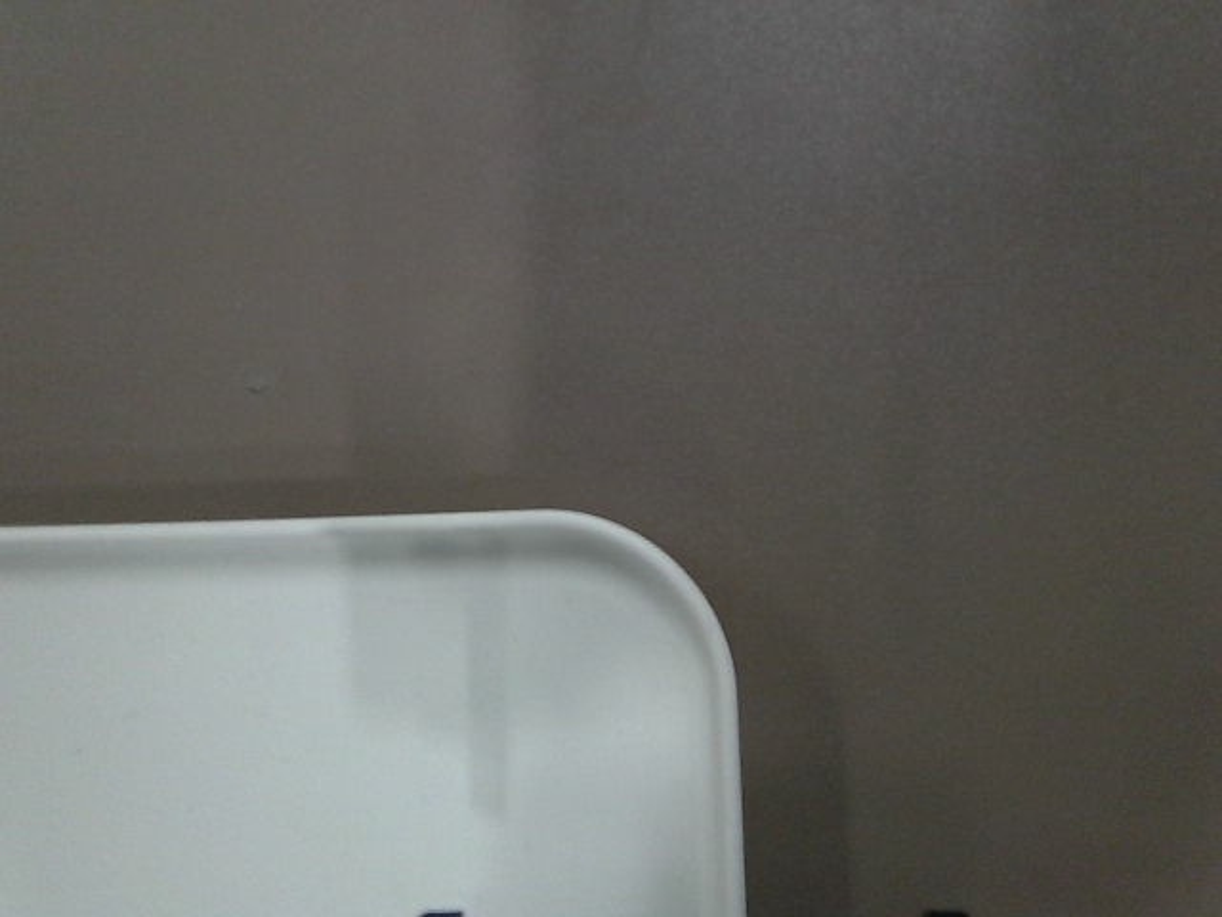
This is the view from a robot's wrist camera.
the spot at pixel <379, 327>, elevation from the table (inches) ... 0.0
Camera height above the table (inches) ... 6.8
